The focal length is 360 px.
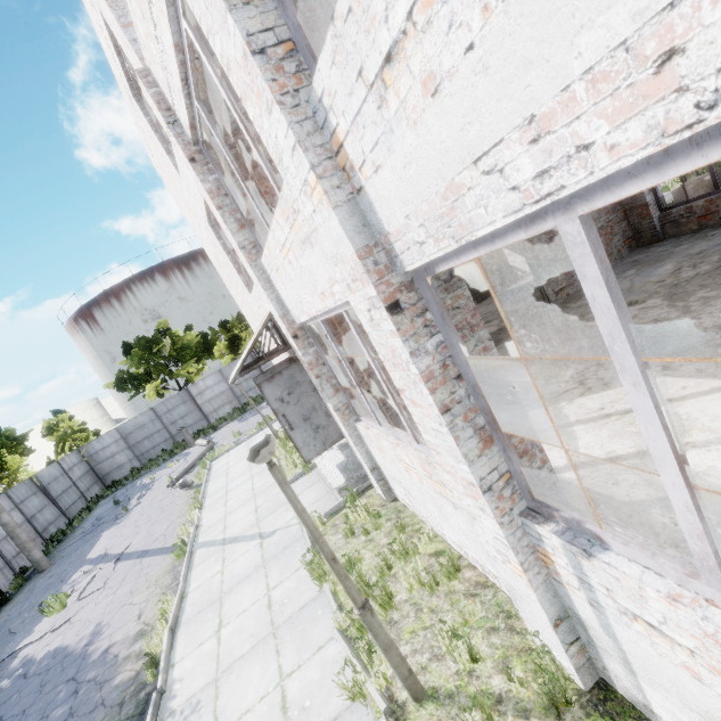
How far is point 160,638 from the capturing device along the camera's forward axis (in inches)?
285

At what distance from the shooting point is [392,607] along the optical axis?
5.14 metres

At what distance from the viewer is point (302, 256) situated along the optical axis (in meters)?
4.33

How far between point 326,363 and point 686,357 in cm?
551

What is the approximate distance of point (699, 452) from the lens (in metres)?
3.56

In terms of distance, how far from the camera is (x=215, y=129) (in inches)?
203

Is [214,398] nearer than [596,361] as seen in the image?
No

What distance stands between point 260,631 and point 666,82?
7.74 m

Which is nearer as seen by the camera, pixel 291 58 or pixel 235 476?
pixel 291 58

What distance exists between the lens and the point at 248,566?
26.4 feet

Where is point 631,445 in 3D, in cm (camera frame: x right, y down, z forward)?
(301, 95, 406)

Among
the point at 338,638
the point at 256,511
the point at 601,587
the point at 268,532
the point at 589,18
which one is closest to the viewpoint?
the point at 589,18

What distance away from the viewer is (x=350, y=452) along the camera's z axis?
877 centimetres

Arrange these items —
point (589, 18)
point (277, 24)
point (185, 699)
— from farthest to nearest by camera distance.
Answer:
1. point (185, 699)
2. point (277, 24)
3. point (589, 18)

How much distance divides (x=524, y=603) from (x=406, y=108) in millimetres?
4150

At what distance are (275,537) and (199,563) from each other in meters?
2.43

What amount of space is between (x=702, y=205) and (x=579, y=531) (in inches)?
431

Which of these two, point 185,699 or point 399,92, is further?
point 185,699

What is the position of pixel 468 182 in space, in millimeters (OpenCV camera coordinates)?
(488, -802, 1646)

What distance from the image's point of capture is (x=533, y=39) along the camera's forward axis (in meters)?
1.13

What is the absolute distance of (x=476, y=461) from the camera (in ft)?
9.54

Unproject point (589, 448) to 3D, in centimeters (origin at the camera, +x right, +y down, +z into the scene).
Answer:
(272, 104, 435)

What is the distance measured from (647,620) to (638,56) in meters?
2.94
